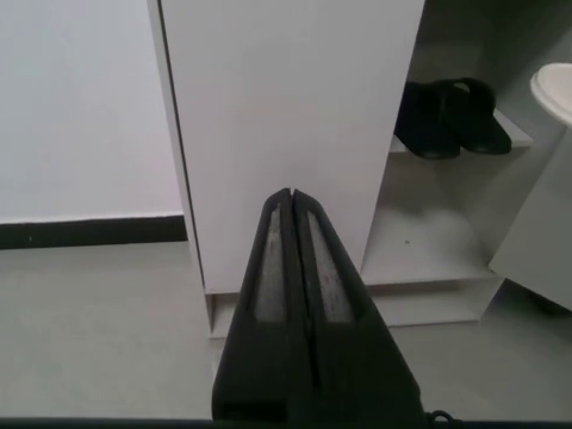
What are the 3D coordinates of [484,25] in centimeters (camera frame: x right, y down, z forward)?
(32.3, -30.9, 66.3)

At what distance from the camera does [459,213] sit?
2.524 feet

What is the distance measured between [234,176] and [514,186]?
434 millimetres

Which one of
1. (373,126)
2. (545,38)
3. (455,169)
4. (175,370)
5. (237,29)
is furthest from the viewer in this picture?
(455,169)

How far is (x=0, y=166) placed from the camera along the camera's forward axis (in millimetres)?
699

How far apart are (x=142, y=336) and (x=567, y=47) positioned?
767 mm

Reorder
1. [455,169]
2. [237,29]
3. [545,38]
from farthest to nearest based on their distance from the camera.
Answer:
[455,169], [545,38], [237,29]

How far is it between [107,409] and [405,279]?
20.68 inches

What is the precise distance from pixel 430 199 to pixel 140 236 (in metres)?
0.607

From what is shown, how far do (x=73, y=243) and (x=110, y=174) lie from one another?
0.201 meters

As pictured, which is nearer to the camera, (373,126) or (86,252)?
(373,126)

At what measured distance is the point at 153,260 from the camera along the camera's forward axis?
81.2cm

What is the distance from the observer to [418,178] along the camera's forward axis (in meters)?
0.835

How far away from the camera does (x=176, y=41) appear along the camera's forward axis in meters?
0.351

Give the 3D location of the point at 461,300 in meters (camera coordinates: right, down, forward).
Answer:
(0.338, 0.167, 0.776)

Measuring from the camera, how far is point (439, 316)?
75.8 cm

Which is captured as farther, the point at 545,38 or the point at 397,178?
the point at 397,178

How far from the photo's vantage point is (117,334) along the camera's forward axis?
2.274 feet

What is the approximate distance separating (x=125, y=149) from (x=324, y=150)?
1.405 feet

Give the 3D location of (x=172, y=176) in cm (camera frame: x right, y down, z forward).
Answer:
(-22.4, -7.4, 75.9)

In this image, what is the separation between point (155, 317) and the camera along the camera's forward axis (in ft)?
2.365

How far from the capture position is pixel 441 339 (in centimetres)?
74.2
